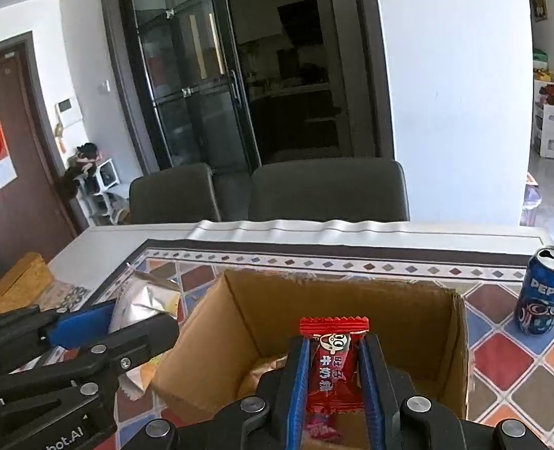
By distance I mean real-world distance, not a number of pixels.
A straight line from point x=427, y=232 to point x=201, y=387 would be 47.0 centimetres long.
A straight line from point x=178, y=170 to point x=347, y=70 would be 90.4 centimetres long.
A straight line from point x=467, y=127 to point x=400, y=426 would be 128.8 centimetres long.
The depth of point x=201, y=387 is 27.0 centimetres.
Of point x=109, y=58 and point x=467, y=127, the one farther from the camera is point x=109, y=58.
By my estimate, point x=178, y=170 is 93.8 centimetres from the camera.
